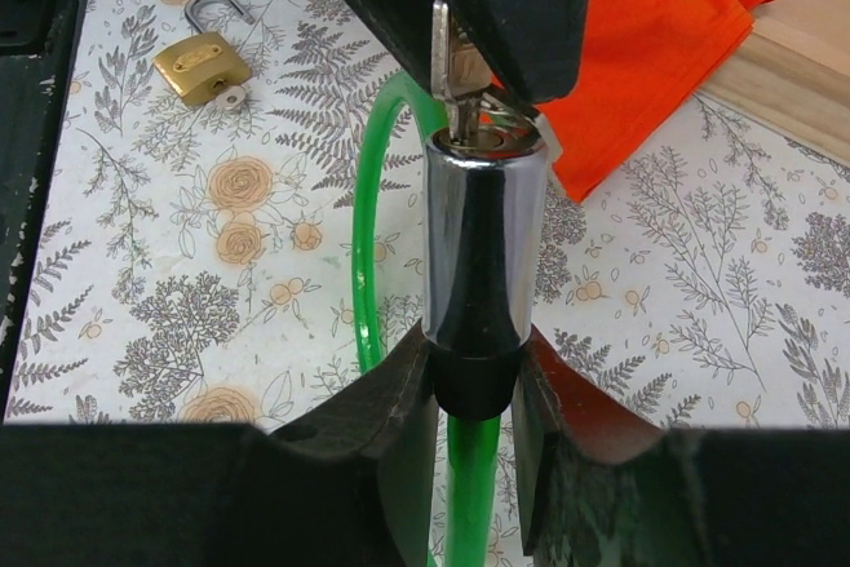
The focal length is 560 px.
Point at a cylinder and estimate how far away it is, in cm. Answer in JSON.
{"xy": [486, 178], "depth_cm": 8.9}
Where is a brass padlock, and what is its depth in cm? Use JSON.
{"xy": [200, 63], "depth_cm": 36.1}
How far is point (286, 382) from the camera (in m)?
0.30
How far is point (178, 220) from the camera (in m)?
0.34
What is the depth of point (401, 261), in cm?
33.7
